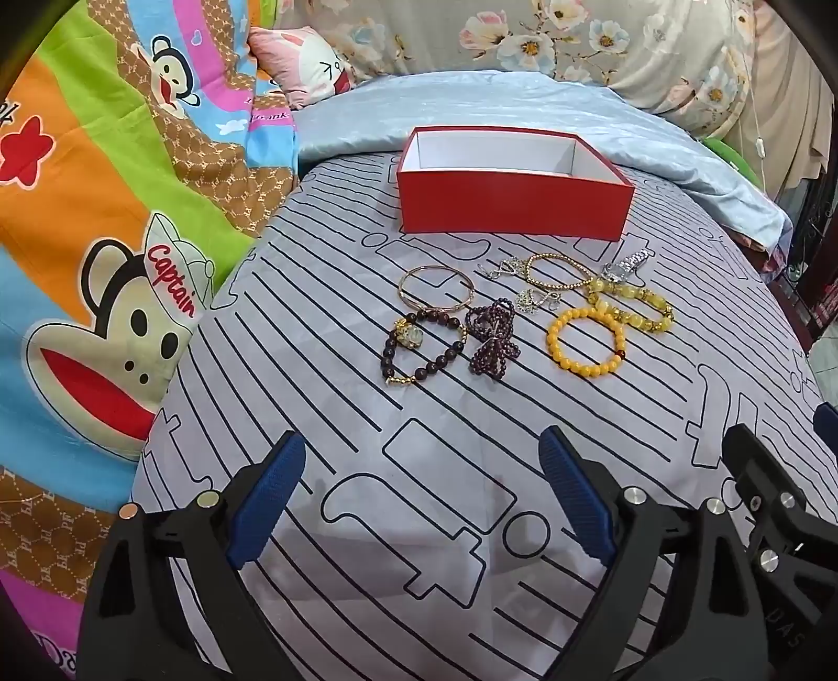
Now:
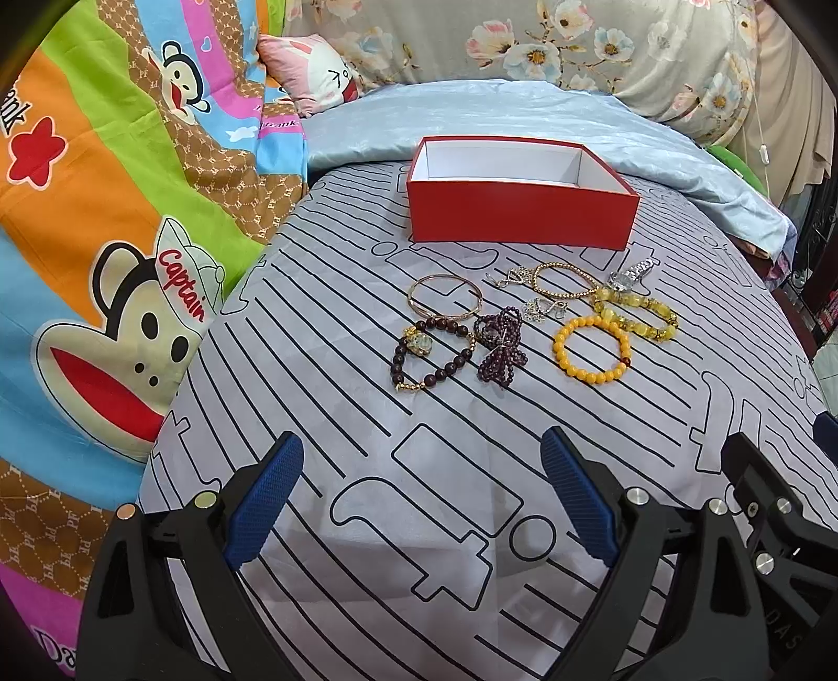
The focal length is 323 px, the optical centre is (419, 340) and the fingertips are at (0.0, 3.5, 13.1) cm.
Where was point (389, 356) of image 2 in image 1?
[379, 349]
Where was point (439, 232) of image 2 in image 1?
[430, 223]
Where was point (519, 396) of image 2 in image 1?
[511, 389]
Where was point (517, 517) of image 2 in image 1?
[510, 513]
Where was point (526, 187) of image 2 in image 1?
[519, 177]
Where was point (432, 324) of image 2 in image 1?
[423, 316]
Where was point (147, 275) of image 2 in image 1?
[136, 271]
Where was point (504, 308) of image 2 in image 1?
[496, 300]
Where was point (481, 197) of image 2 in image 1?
[473, 187]
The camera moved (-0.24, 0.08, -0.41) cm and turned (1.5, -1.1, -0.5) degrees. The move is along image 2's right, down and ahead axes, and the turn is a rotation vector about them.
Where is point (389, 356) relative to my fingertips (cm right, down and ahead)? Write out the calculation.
Match in image 1: (379, 349)
Lens distortion: small
Without the rotation = (379, 349) rotated by (-1.5, 1.1, 0.5) degrees = (385, 357)
Shift in x = 385 - 389 = -4 px, too small to triangulate
Depth ~ 22.8 cm
Right of the camera = (x - centre x) * depth / focal length = (389 - 419) * 22.8 / 323 = -2.1 cm
Down from the camera = (y - centre y) * depth / focal length = (356 - 340) * 22.8 / 323 = 1.1 cm
From the fingertips = (right, down, depth) - fingertips = (-2.1, 1.1, 22.8) - (0.0, 3.5, 13.1) = (-2.1, -2.4, 9.7) cm
Would closing now pinch that exact spot? no
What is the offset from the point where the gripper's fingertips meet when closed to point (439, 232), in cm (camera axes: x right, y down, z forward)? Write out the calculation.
Match in image 1: (430, 223)
Lens distortion: small
Without the rotation = (430, 223) rotated by (-1.5, 1.1, 0.5) degrees = (437, 233)
Shift in x = 437 - 439 = -2 px, too small to triangulate
Depth ~ 30.3 cm
Right of the camera ~ 2.0 cm
Down from the camera ~ -10.5 cm
From the fingertips = (right, down, depth) - fingertips = (2.0, -10.5, 30.3) - (0.0, 3.5, 13.1) = (2.0, -14.0, 17.2) cm
Would closing now pinch that exact spot? no
